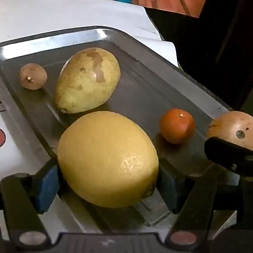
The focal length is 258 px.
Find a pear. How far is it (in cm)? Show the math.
Location: (87, 80)
Edges: (72, 114), (102, 48)
Size in the image = sqrt((102 - 72)^2 + (114 - 48)^2) = 72 px
Physical size ≈ 6.4 cm
Depth = focal length * physical size / size in the image = 258 * 6.4 / 72 = 22.9 cm
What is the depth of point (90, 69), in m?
0.215
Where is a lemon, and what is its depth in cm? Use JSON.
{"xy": [107, 159], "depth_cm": 12.8}
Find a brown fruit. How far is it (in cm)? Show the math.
Location: (33, 76)
Edges: (18, 76), (47, 76)
Size in the image = 47 - 18 = 29 px
Physical size ≈ 2.9 cm
Depth = focal length * physical size / size in the image = 258 * 2.9 / 29 = 25.8 cm
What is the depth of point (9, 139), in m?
0.200
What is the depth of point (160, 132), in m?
0.226
